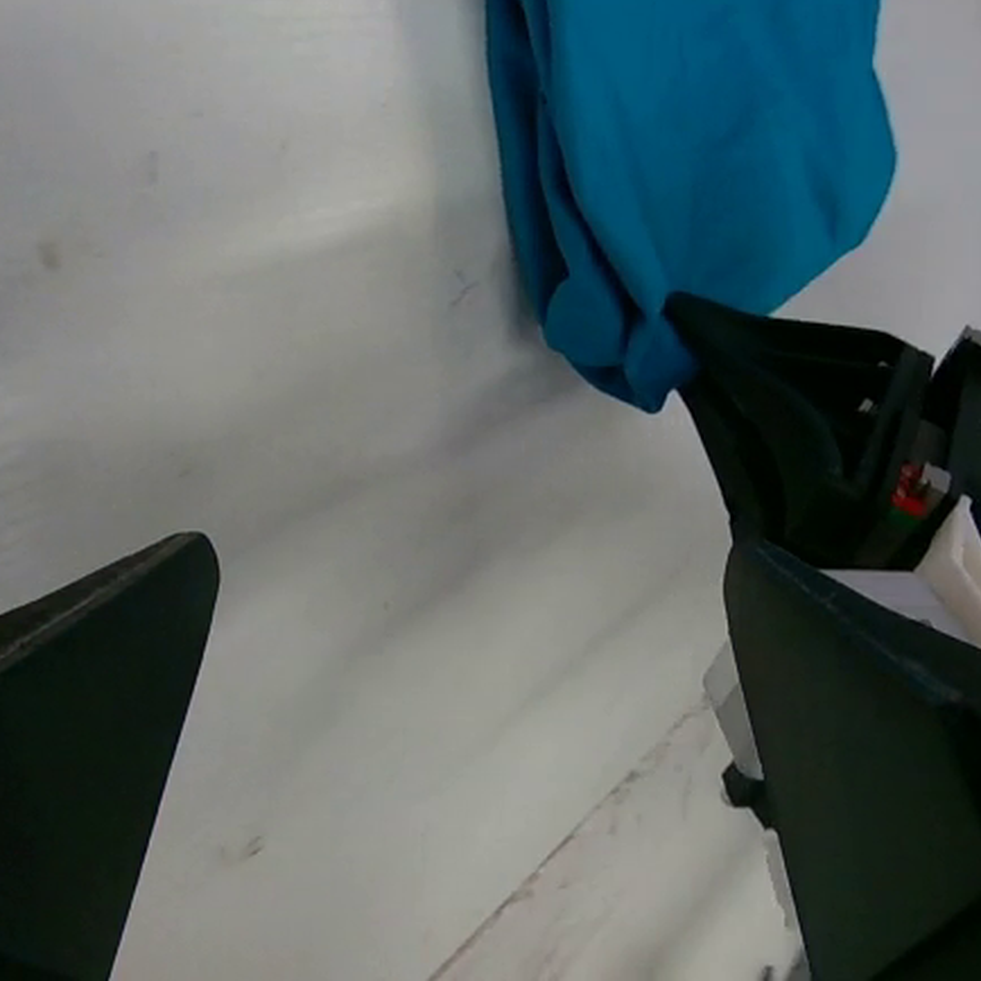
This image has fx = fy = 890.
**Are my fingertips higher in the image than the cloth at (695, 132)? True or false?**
false

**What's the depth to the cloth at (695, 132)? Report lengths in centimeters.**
32 centimetres

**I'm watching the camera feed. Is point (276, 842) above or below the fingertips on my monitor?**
below

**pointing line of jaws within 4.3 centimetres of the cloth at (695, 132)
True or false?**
false

